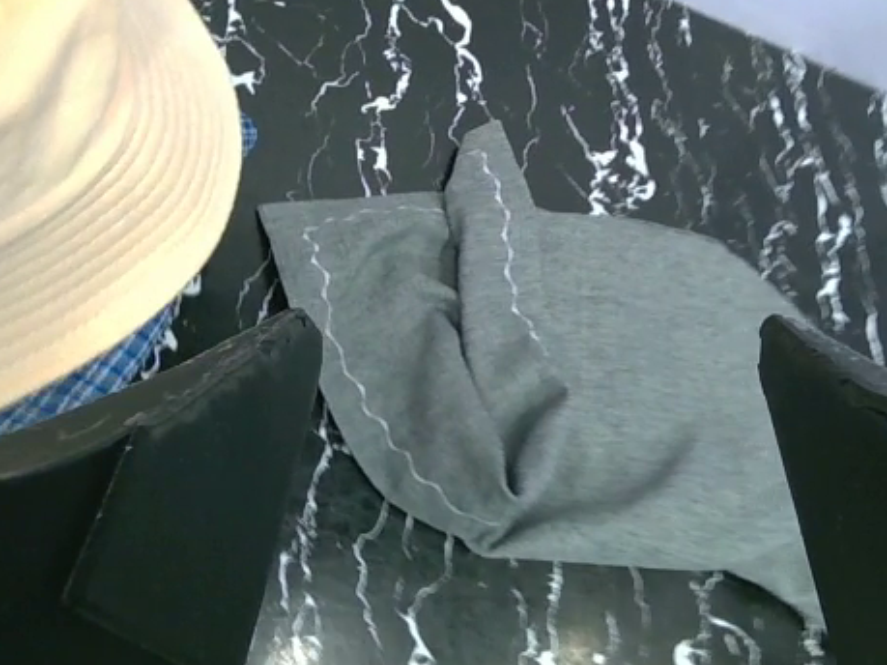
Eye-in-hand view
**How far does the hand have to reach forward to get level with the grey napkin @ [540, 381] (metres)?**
0.126

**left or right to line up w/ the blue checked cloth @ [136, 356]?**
left

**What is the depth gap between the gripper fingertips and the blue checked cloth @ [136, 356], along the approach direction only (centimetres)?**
4.9

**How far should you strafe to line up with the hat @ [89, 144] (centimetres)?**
left: 13.3

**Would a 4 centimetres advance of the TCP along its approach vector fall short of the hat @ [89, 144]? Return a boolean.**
True

